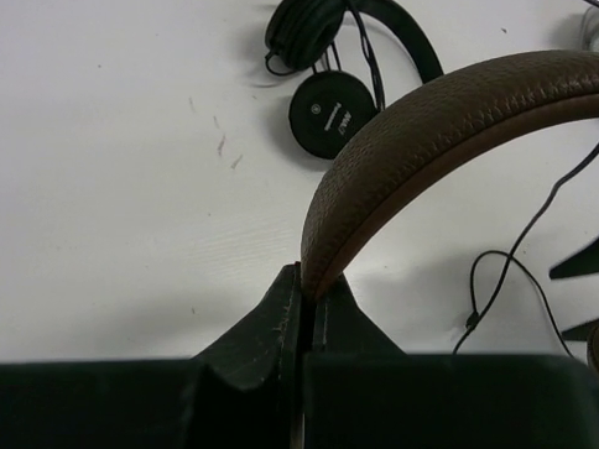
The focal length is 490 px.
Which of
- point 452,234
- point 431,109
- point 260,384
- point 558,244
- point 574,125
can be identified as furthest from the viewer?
point 574,125

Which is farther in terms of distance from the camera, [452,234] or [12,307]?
[452,234]

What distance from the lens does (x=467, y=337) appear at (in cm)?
38.9

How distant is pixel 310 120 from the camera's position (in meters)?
0.367

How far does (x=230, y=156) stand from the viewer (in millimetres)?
375

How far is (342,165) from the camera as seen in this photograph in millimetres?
117

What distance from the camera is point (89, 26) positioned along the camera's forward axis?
0.371m

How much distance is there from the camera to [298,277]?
130 millimetres

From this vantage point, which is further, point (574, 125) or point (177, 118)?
point (574, 125)

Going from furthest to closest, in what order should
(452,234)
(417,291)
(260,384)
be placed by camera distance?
(452,234), (417,291), (260,384)

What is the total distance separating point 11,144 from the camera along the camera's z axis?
0.329m

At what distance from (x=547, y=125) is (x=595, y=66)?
0.050 ft

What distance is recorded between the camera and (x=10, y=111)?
335 millimetres

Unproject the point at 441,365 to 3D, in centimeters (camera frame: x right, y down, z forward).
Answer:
(1.0, 1.0, 3.3)

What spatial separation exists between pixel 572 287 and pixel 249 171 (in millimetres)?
321

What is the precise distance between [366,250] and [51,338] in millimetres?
224

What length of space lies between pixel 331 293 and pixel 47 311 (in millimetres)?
251

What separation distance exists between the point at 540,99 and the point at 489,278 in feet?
1.137

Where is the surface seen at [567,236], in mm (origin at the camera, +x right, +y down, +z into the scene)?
(266, 12, 460)

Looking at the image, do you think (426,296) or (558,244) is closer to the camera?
(426,296)

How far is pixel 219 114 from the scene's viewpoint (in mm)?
383

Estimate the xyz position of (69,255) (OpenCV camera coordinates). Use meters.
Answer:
(-0.145, 0.020, 0.319)

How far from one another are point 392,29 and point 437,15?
3.17 inches
